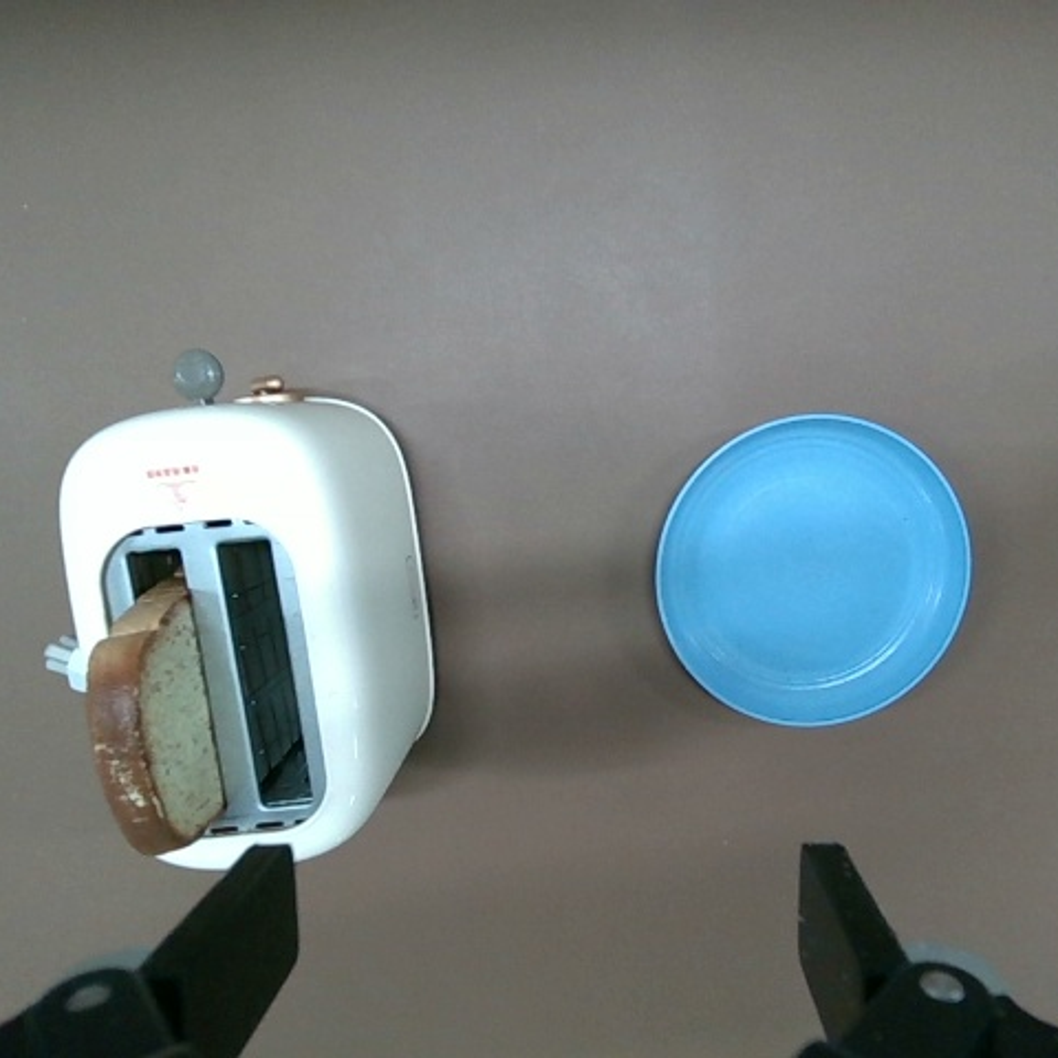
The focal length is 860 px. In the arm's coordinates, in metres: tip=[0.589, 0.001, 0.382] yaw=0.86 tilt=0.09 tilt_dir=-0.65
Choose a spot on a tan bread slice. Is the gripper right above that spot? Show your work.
Tan bread slice: at (148, 706)
Going straight down, the gripper lands at: (585, 526)
Gap right in the image: about -0.173 m
Gap up in the image: about -0.034 m
Image right, in the arm's axes = (cos(yaw), sin(yaw)) = (cos(0.86), sin(0.86)) = (0.652, 0.758)
Image up, in the arm's axes = (-sin(yaw), cos(yaw)) = (-0.758, 0.652)
Move = gap right * image right + gap up * image up = -0.173 * (0.652, 0.758) + (-0.034) * (-0.758, 0.652) = (-0.087, -0.153) m
Goal = tip + move = (0.589, 0.001) + (-0.087, -0.153) = (0.502, -0.152) m
Distance to move = sqrt((-0.087)^2 + (-0.153)^2) = 0.176 m
Lined up (within 0.02 m)? 0.176 >= 0.02, so no
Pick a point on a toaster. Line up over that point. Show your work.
Toaster: at (267, 497)
Going straight down, the gripper lands at: (585, 526)
Gap right in the image: about -0.139 m
Gap up in the image: about 0.043 m
Image right, in the arm's axes = (cos(yaw), sin(yaw)) = (cos(0.86), sin(0.86)) = (0.652, 0.758)
Image up, in the arm's axes = (-sin(yaw), cos(yaw)) = (-0.758, 0.652)
Move = gap right * image right + gap up * image up = -0.139 * (0.652, 0.758) + 0.043 * (-0.758, 0.652) = (-0.123, -0.077) m
Goal = tip + move = (0.589, 0.001) + (-0.123, -0.077) = (0.466, -0.076) m
Distance to move = sqrt((-0.123)^2 + (-0.077)^2) = 0.145 m
Lined up before moving (within 0.02 m)? 0.145 >= 0.02, so no
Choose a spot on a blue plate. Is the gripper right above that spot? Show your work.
Blue plate: at (814, 541)
Going straight down, the gripper lands at: (585, 526)
Gap right in the image: about 0.147 m
Gap up in the image: about -0.012 m
Image right, in the arm's axes = (cos(yaw), sin(yaw)) = (cos(0.86), sin(0.86)) = (0.652, 0.758)
Image up, in the arm's axes = (-sin(yaw), cos(yaw)) = (-0.758, 0.652)
Move = gap right * image right + gap up * image up = 0.147 * (0.652, 0.758) + (-0.012) * (-0.758, 0.652) = (0.105, 0.104) m
Goal = tip + move = (0.589, 0.001) + (0.105, 0.104) = (0.694, 0.105) m
Distance to move = sqrt(0.105^2 + 0.104^2) = 0.148 m
Lined up (within 0.02 m)? 0.148 >= 0.02, so no
